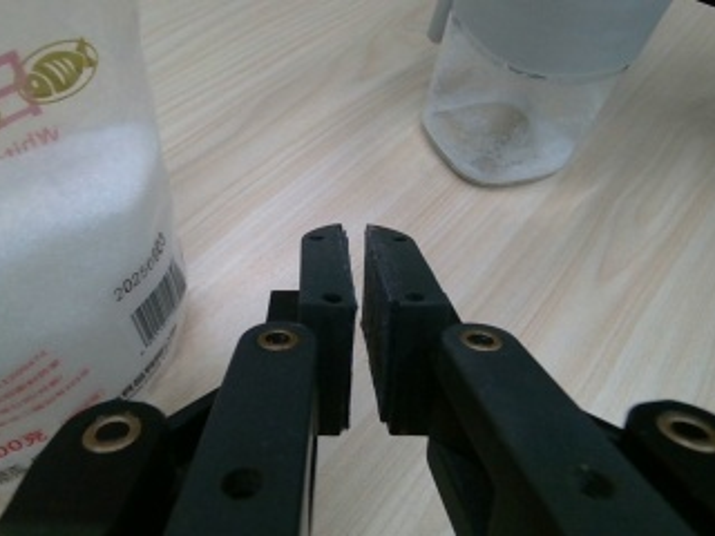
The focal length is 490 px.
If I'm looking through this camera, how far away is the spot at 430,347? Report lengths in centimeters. 8.4 centimeters or so.
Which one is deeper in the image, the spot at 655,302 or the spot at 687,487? Probably the spot at 655,302.
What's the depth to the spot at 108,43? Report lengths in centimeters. It's about 9.9 centimeters away.
